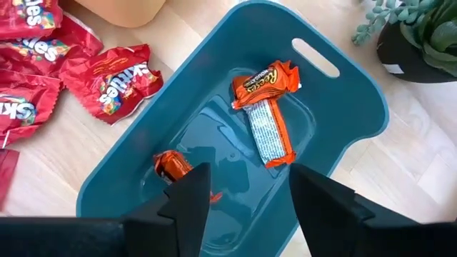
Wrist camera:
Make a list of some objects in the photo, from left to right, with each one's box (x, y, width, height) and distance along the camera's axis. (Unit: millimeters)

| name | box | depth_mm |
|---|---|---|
| red Skittles packet | [0, 13, 103, 65] | 208 |
| red Skittles packet | [0, 69, 60, 78] | 197 |
| red Skittles packet | [59, 44, 105, 80] | 204 |
| teal plastic bin | [77, 1, 311, 255] | 226 |
| orange candy packet | [154, 150, 68, 53] | 198 |
| orange candy packet | [232, 61, 69, 48] | 208 |
| orange candy packet | [243, 98, 53, 70] | 218 |
| potted succulent plant | [352, 0, 105, 83] | 205 |

